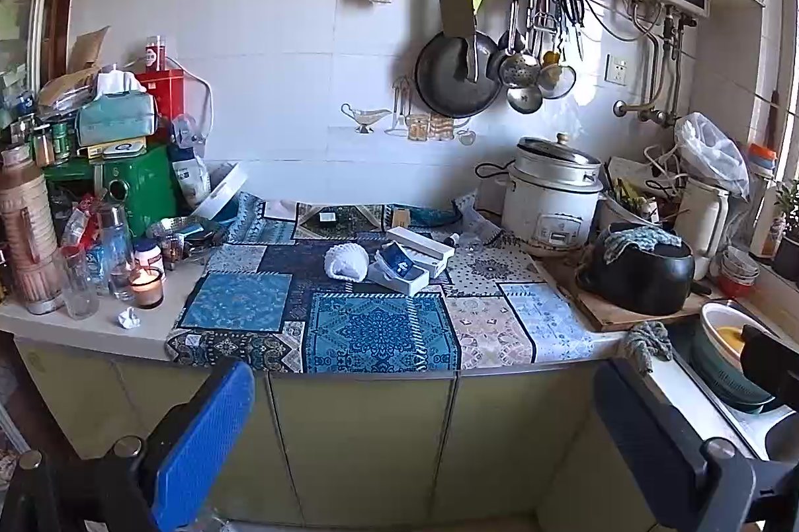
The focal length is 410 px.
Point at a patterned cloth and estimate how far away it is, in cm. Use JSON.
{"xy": [380, 333], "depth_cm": 66.4}
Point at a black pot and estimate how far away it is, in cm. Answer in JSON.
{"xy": [638, 270], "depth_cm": 72.7}
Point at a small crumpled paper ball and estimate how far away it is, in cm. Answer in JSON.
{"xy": [129, 318], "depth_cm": 56.6}
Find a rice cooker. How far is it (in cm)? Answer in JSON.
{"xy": [552, 207], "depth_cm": 91.5}
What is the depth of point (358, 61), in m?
0.943
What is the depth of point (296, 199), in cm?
106.5
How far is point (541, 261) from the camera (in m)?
0.983
